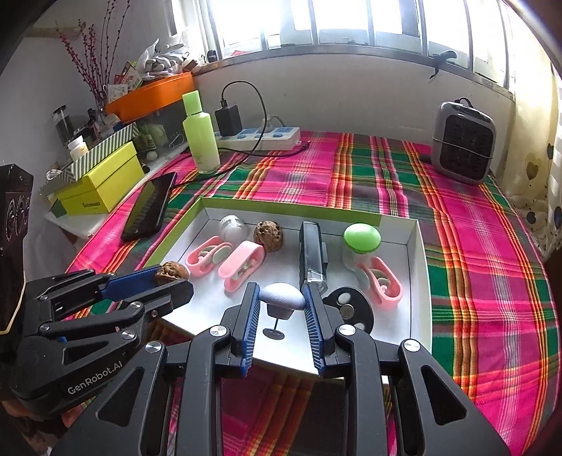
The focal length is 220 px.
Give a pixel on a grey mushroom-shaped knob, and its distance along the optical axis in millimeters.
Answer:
(283, 301), 109 millimeters

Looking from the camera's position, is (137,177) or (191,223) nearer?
(191,223)

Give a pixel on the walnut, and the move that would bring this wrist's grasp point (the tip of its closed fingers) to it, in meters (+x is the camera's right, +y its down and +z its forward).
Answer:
[171, 274], offset (-0.078, -0.008, 0.011)

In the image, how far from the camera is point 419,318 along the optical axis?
0.129 meters

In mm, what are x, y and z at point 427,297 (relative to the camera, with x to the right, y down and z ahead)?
(106, 44, 123)

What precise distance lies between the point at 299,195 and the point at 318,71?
39.0 cm

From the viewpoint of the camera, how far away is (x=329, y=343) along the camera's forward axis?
0.073 metres

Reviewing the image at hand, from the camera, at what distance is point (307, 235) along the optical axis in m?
0.189

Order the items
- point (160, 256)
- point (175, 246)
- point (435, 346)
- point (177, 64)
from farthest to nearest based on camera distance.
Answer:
point (177, 64), point (175, 246), point (160, 256), point (435, 346)

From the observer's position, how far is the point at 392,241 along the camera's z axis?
0.200 meters

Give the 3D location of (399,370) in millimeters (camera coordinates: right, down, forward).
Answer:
(46, 51, 61)

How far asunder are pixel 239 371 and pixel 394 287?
139 millimetres

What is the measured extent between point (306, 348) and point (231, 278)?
0.283ft

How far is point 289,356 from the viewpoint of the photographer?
0.468ft

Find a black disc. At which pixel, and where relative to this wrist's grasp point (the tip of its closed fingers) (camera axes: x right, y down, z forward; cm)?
(350, 309), offset (4.7, 1.3, 0.6)

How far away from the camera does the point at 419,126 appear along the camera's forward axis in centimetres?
41.9

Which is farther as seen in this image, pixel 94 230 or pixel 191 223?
pixel 94 230

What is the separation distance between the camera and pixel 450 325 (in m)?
0.130

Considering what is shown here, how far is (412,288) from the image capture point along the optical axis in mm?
160

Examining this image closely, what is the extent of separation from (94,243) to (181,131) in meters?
0.419
